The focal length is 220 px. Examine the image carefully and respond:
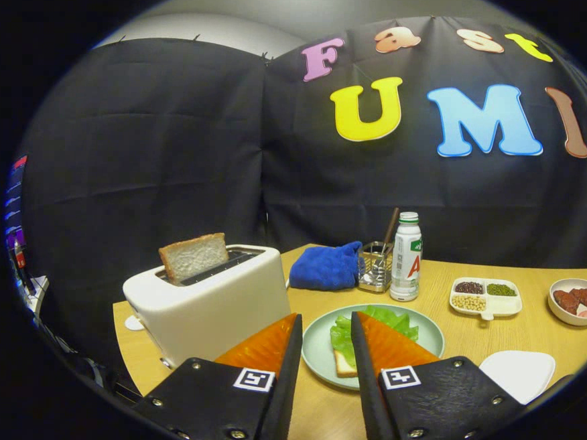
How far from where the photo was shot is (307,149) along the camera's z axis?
3.046ft

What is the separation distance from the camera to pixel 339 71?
76.9 cm

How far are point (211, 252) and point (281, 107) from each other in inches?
40.58

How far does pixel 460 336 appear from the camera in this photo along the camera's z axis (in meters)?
0.22

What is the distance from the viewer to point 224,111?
0.98 m

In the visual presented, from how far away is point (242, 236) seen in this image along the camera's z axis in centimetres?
111.5

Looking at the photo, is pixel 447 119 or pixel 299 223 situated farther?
pixel 299 223

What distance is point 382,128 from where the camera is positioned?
670 millimetres

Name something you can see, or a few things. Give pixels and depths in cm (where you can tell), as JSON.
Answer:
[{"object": "leafy greens", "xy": [386, 319]}, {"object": "white toaster", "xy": [209, 305], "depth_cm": 19.7}, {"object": "wire utensil holder", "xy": [376, 266]}, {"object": "bowl", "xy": [577, 301]}, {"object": "white tray", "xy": [520, 372]}, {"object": "pale green plate", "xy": [428, 333], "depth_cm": 23.5}]

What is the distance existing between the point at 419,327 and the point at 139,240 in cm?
98.8

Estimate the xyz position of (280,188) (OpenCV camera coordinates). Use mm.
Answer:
(-67, -178, 1078)

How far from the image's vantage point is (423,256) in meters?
0.62

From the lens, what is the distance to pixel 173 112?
2.619ft

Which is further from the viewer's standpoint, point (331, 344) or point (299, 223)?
point (299, 223)

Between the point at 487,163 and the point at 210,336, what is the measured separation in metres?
0.78

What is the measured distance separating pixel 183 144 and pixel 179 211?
0.35 meters

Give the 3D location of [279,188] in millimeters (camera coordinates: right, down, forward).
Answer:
(-71, -179, 1082)

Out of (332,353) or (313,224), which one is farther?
(313,224)
